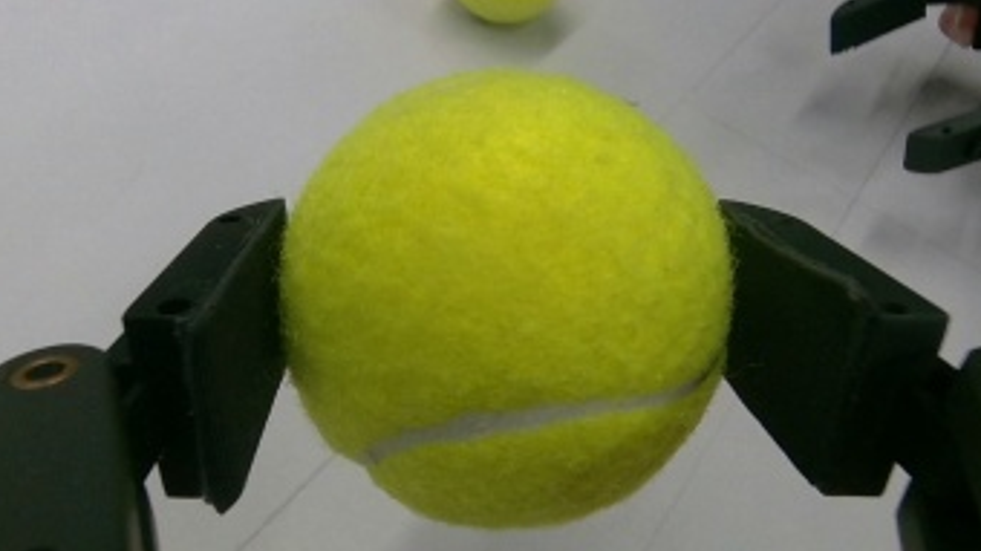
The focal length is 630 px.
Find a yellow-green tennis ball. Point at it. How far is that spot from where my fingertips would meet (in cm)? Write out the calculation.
Where the fingertips would meet: at (486, 270), depth ≈ 10.8 cm
Yellow-green tennis ball: at (506, 263), depth ≈ 7.7 cm
Forward = object depth - fingertip depth = 7.7 - 10.8 = -3.1 cm
Right of the fingertips ≈ 0.1 cm
Down from the fingertips ≈ 0.1 cm
Straight-line distance = √(forward² + right² + down²) = √((-3.1)² + 0.1² + 0.1²) = 3.1 cm
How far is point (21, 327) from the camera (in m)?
0.21
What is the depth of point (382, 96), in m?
0.29
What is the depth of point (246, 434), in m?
0.09
